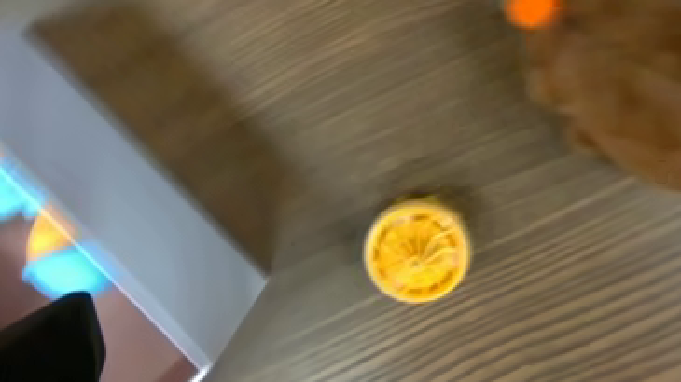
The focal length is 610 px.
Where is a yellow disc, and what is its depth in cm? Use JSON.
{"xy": [416, 243], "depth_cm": 30.0}
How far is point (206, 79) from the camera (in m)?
0.32
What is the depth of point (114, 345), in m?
0.34
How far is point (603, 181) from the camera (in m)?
0.32
